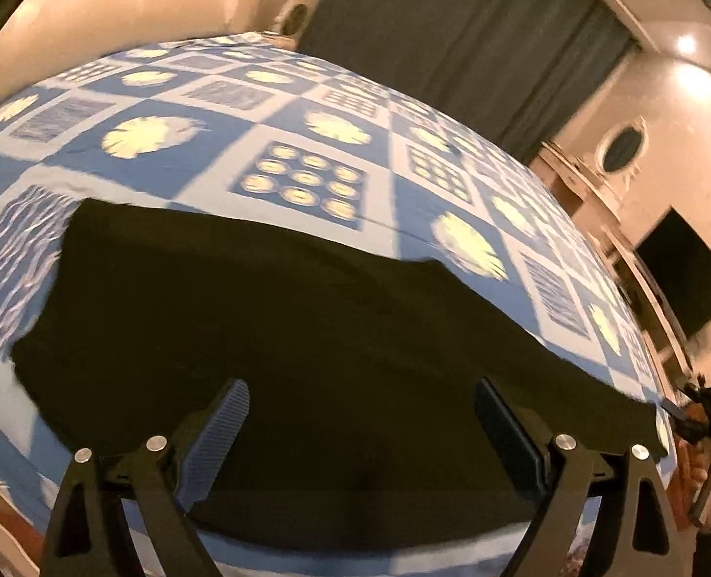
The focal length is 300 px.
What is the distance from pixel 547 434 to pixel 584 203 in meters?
2.466

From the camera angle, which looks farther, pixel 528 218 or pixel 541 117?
pixel 541 117

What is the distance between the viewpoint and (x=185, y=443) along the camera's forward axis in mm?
63

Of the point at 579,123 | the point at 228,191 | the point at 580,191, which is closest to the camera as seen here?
the point at 228,191

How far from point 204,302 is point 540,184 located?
1596 millimetres

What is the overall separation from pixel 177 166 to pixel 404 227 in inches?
10.30

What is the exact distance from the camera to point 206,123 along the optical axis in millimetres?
334

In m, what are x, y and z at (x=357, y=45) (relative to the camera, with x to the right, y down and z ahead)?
(0.012, -2.192, 2.053)

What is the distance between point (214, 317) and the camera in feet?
0.512

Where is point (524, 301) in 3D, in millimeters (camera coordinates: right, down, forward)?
(231, 17, 365)

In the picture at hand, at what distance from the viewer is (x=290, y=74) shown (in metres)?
0.687

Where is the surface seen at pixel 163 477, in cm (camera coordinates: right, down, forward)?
(-4.4, 4.3, 4.8)

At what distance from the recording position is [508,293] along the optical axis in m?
0.356

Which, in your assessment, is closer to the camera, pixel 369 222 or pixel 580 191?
pixel 369 222

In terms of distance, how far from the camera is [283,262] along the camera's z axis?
0.203m

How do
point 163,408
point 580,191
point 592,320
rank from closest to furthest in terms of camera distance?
point 163,408 → point 592,320 → point 580,191

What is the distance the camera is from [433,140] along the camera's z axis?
720mm

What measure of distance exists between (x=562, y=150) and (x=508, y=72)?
37.75 inches

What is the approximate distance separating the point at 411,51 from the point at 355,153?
2.557 metres

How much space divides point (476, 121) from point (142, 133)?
2.994 meters

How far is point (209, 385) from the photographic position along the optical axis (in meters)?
0.129

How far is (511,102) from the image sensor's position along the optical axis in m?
2.231

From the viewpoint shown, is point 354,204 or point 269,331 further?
point 354,204
